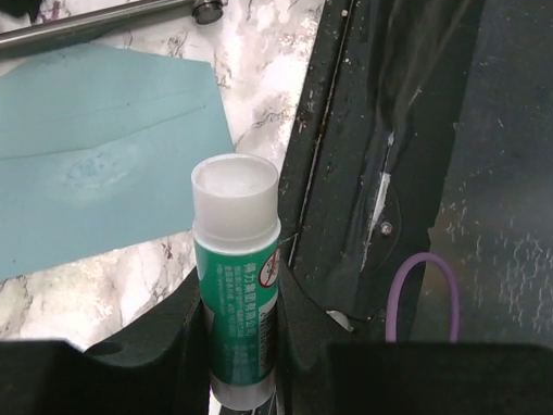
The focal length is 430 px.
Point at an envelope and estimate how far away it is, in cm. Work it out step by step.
Position in the image: (66, 161)
Edge pixels: (56, 52), (110, 249)
Size in pixels = √((110 − 56)² + (249 − 52)²) = 204 px
True size ≈ 16.0 cm
Depth = focal length × true size ÷ size in pixels = 430 × 16.0 ÷ 204 = 33.7 cm
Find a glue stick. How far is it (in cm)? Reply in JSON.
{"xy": [235, 185], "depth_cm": 8.5}
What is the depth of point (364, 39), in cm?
38.1
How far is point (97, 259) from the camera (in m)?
0.340
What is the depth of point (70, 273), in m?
0.337
